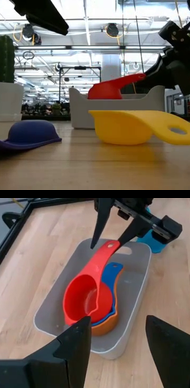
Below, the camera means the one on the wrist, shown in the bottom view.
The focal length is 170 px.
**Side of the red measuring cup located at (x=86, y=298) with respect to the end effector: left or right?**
left

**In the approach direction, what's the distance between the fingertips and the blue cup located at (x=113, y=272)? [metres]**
about 0.20 metres

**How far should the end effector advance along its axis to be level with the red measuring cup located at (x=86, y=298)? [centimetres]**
about 17 centimetres

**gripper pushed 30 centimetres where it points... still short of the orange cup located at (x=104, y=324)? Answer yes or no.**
no

